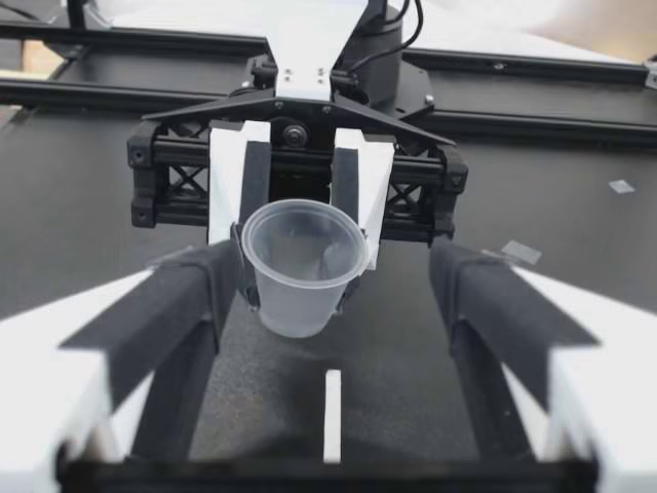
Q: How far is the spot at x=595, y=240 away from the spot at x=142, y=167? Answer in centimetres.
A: roughly 39.4 cm
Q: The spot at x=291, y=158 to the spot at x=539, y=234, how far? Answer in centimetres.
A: Somewhere around 31.3 cm.
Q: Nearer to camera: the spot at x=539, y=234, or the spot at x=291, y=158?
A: Pretty sure it's the spot at x=291, y=158.
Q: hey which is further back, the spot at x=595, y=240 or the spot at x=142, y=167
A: The spot at x=595, y=240 is further.
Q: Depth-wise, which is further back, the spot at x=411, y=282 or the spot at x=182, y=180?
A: My answer is the spot at x=411, y=282.
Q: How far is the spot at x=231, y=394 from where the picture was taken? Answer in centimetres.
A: Its depth is about 38.3 cm.
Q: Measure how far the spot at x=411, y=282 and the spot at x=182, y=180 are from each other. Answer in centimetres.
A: About 21.6 cm apart.
